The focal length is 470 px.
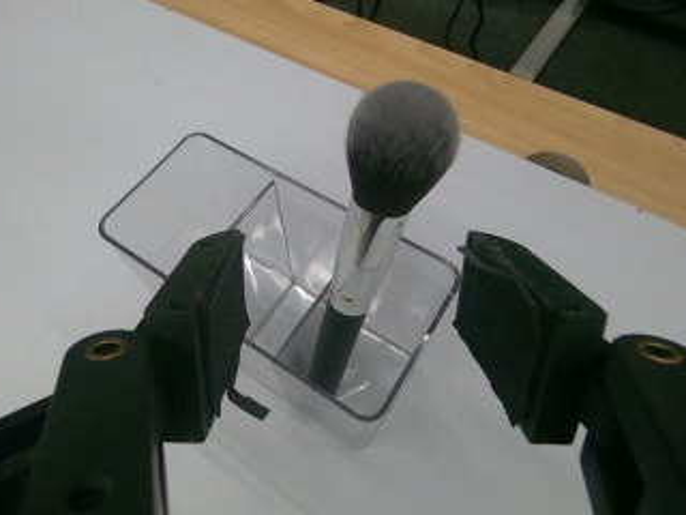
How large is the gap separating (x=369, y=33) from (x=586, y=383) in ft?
1.308

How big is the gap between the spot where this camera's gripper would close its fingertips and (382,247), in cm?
4.7

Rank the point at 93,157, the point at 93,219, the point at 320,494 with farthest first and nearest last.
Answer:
the point at 93,157
the point at 93,219
the point at 320,494

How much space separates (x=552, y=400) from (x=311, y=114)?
0.970 ft

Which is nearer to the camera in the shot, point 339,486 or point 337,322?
point 337,322

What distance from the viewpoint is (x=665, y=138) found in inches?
14.19

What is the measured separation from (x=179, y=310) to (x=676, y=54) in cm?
184.3

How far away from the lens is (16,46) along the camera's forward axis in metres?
0.375

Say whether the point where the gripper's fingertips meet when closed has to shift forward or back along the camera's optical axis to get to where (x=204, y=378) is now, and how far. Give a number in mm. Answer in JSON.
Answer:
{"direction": "back", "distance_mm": 35}

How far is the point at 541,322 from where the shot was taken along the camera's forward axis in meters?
0.079

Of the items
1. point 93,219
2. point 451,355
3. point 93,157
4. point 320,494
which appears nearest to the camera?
point 320,494

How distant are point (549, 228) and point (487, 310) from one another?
0.730ft

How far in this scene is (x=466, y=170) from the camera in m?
0.314

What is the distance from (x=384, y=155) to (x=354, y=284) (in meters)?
0.057

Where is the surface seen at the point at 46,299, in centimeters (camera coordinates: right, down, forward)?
(-17.8, 2.5, 26.7)

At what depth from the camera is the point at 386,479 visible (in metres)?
0.224

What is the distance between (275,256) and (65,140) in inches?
8.21

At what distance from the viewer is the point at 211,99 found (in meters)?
0.347

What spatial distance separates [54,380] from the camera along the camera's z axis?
24.4 cm

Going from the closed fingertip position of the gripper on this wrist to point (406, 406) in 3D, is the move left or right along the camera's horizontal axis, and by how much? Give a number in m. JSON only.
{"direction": "right", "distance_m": 0.030}

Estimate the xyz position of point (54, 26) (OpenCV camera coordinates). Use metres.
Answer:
(-0.251, -0.201, 0.388)

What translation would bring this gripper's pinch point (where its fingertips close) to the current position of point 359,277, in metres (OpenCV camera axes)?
(0.003, -0.001, 0.053)

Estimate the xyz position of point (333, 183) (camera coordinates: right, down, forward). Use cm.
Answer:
(-0.7, -4.9, 31.1)

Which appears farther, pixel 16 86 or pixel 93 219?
pixel 16 86

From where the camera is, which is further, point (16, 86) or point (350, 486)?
point (16, 86)

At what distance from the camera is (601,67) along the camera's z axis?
4.709 feet

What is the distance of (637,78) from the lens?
141.7cm
